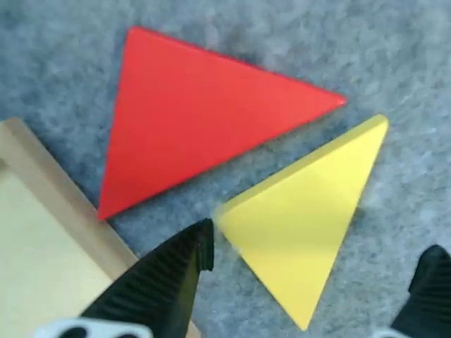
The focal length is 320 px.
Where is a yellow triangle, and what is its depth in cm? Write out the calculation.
Position in the image: (306, 218)
Endpoints: (253, 186), (348, 225)
Apparent span = √((348 − 253)² + (225 − 186)²) = 103 px
Actual span ≈ 3.6 cm
Distance from the camera = focal length × actual span ÷ apparent span = 320 × 3.6 ÷ 103 = 11.2 cm
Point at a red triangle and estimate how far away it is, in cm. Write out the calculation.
Position in the image: (191, 116)
Endpoints: (162, 34), (223, 161)
Apparent span = √((223 − 162)² + (161 − 34)²) = 141 px
Actual span ≈ 4.2 cm
Distance from the camera = focal length × actual span ÷ apparent span = 320 × 4.2 ÷ 141 = 9.5 cm
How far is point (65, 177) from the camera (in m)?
0.113
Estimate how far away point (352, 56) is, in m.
0.100
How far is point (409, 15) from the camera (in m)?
0.095
